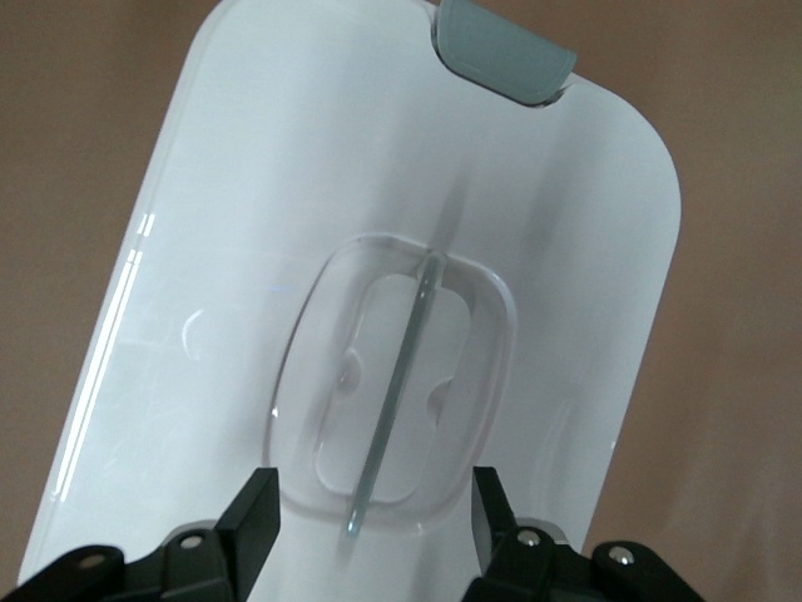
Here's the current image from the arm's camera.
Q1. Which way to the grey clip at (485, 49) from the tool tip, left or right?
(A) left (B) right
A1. B

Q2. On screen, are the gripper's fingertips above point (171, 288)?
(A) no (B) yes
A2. A

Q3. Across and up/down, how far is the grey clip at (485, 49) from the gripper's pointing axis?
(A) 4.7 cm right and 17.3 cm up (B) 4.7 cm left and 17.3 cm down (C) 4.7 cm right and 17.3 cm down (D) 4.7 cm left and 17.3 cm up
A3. A

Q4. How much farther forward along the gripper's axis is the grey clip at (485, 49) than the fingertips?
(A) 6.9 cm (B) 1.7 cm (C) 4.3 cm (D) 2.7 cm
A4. A

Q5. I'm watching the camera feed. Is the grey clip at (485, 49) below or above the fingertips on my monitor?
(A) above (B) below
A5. A

